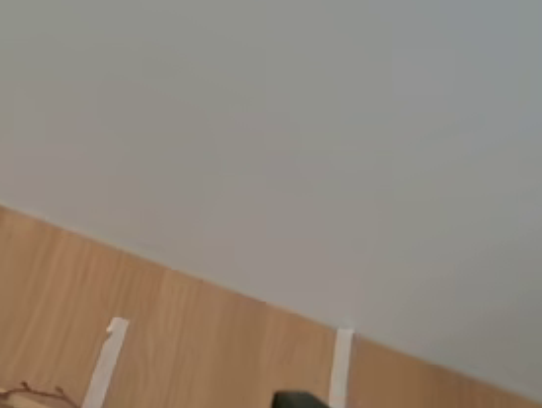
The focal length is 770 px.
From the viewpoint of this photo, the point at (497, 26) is 39.3 cm away.
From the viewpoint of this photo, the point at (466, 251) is 51.2 cm away.
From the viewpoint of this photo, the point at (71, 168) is 50.7 cm away.
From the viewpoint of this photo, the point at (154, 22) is 41.5 cm away.
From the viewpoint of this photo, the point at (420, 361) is 59.8 cm away.
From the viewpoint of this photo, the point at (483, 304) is 54.7 cm away.
